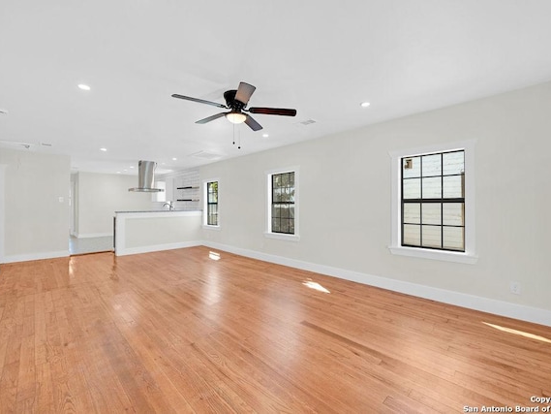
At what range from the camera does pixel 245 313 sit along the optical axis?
3049 mm

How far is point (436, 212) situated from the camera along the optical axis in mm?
3501

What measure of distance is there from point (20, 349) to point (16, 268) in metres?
4.34

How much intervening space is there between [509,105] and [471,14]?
176cm

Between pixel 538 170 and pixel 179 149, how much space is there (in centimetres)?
612

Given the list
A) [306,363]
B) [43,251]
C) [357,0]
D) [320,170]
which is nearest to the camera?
[357,0]

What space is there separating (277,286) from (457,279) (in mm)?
2483

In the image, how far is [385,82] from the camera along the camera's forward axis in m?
2.63

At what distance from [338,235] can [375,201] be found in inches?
35.8

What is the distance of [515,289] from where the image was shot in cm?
276

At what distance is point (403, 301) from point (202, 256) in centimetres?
473

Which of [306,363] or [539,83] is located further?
[539,83]

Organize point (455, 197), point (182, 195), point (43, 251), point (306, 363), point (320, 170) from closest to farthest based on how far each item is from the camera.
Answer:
1. point (306, 363)
2. point (455, 197)
3. point (320, 170)
4. point (43, 251)
5. point (182, 195)

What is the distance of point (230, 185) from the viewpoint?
276 inches

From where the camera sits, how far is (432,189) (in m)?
3.52

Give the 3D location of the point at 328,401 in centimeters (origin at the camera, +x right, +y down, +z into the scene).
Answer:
(36, 129, 167)

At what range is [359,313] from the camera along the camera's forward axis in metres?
3.00

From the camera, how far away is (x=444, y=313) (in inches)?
116

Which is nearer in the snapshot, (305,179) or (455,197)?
(455,197)

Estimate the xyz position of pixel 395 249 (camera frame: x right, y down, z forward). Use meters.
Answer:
(1.79, 0.63, 3.70)

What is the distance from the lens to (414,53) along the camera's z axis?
2119mm

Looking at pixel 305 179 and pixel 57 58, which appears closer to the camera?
pixel 57 58

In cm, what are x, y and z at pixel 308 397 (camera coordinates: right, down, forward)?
(23, 129, 171)
